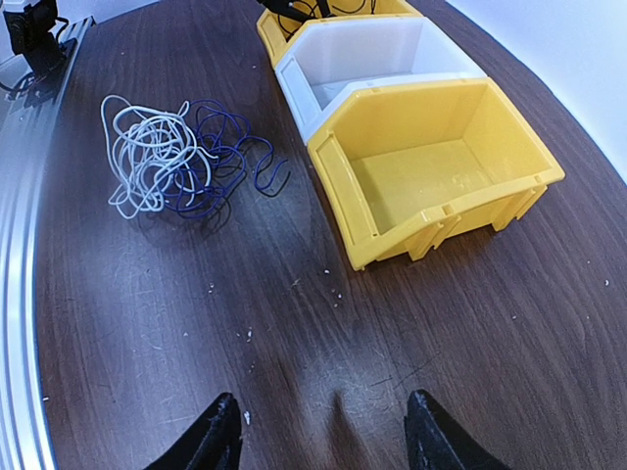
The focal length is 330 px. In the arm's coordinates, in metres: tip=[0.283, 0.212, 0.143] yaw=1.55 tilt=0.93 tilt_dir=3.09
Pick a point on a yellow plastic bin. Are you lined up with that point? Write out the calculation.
Yellow plastic bin: pixel (423, 164)
Going straight down, the gripper lands at: (315, 407)
Offset right in the image ≈ 0.105 m
Offset up in the image ≈ 0.209 m
Image right, in the arm's axes = (cos(yaw), sin(yaw)) = (cos(1.55), sin(1.55)) = (0.021, 1.000)
Image up, in the arm's axes = (-sin(yaw), cos(yaw)) = (-1.000, 0.021)
Move = offset right × image right + offset up × image up = 0.105 × (0.021, 1.000) + 0.209 × (-1.000, 0.021) = (-0.207, 0.109) m
Target = tip + move = (0.283, 0.212) + (-0.207, 0.109) = (0.076, 0.321) m
Length of the move = √((-0.207)² + 0.109²) = 0.234 m
Lined up (within 0.02 m)? 0.234 ≥ 0.02, so no
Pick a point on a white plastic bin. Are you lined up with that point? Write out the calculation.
White plastic bin: pixel (338, 58)
Going straight down, the gripper lands at: (315, 407)
Offset right in the image ≈ 0.026 m
Offset up in the image ≈ 0.332 m
Image right, in the arm's axes = (cos(yaw), sin(yaw)) = (cos(1.55), sin(1.55)) = (0.021, 1.000)
Image up, in the arm's axes = (-sin(yaw), cos(yaw)) = (-1.000, 0.021)
Move = offset right × image right + offset up × image up = 0.026 × (0.021, 1.000) + 0.332 × (-1.000, 0.021) = (-0.331, 0.033) m
Target = tip + move = (0.283, 0.212) + (-0.331, 0.033) = (-0.048, 0.245) m
Length of the move = √((-0.331)² + 0.033²) = 0.333 m
Lined up (within 0.02 m)? 0.333 ≥ 0.02, so no
